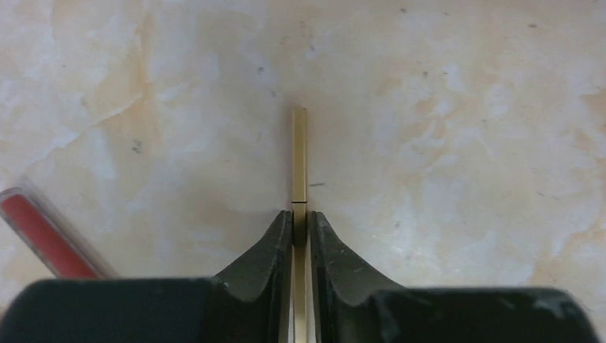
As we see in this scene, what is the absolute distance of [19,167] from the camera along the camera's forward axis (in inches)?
6.31

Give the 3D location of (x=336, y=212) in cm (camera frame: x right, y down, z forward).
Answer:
(1.5, 1.8, 15.2)

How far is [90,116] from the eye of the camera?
157 mm

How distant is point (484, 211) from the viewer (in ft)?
0.487

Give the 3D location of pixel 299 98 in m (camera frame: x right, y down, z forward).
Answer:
(-0.001, -0.032, 0.151)

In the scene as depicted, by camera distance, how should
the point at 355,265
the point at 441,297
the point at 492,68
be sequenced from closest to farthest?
the point at 441,297, the point at 355,265, the point at 492,68

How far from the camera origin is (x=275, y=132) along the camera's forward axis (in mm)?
152

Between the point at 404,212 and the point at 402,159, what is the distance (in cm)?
2.3

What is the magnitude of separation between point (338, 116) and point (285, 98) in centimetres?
2.5

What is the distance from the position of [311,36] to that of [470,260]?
12.0 centimetres

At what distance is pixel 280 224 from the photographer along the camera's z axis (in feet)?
0.411

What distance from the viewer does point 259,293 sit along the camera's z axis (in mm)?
62

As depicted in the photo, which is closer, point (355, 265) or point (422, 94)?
point (355, 265)

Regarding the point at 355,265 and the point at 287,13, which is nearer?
the point at 355,265

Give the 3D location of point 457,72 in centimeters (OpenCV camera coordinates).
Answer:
(6.6, -4.2, 14.6)

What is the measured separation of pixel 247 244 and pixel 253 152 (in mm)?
42

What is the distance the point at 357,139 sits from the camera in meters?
0.150

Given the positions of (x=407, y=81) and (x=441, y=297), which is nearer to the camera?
(x=441, y=297)

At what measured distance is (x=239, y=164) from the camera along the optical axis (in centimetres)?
15.4

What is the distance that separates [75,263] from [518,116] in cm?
20.6

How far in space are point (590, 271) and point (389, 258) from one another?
3.40 inches

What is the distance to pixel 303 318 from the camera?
14.6cm

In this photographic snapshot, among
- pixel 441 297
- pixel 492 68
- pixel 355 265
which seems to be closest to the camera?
pixel 441 297
